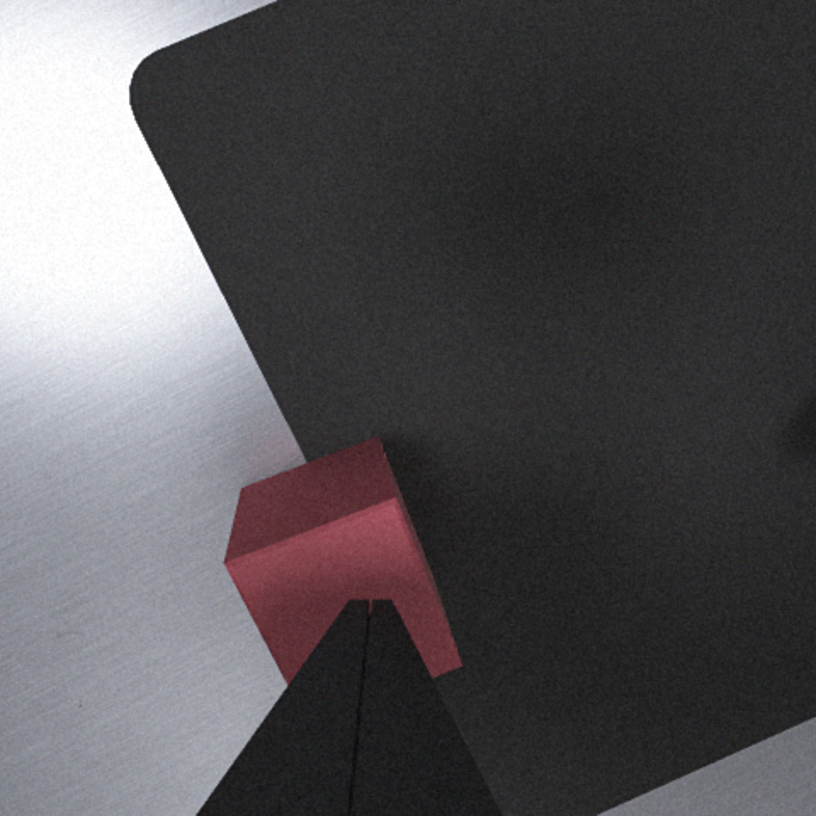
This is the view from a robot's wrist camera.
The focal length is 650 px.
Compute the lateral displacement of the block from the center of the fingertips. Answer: 8 millimeters left
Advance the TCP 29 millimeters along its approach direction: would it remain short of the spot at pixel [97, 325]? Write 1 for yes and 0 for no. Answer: 1
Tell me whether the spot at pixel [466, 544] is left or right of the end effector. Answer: right
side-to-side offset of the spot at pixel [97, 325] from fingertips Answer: 62 millimeters left
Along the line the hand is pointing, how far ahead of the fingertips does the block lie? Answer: 8 millimeters
